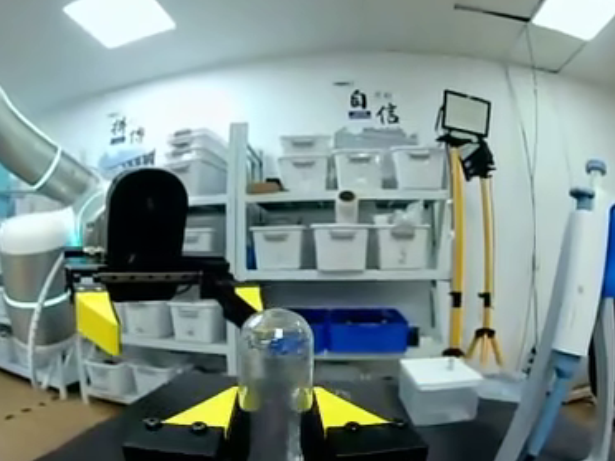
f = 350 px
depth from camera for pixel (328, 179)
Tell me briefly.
I'd estimate 1.98 m.
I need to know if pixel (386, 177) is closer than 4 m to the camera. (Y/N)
Y
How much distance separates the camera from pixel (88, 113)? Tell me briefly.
Maybe 2.75 m.
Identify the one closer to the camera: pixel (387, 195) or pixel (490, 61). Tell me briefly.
It looks like pixel (387, 195) is nearer.
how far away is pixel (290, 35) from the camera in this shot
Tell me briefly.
Looks like 2.32 m.
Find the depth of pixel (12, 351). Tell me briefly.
Maybe 2.07 m.
